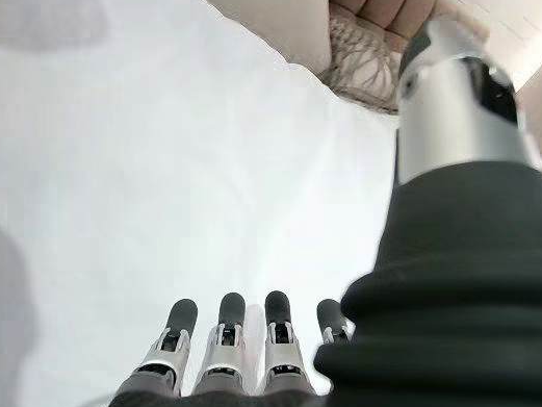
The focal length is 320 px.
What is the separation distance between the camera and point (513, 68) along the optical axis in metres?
1.79

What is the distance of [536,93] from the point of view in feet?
5.96

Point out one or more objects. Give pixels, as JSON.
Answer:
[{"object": "white cloth", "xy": [133, 180]}]

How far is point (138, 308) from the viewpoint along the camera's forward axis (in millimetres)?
223

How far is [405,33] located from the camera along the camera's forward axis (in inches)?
57.87
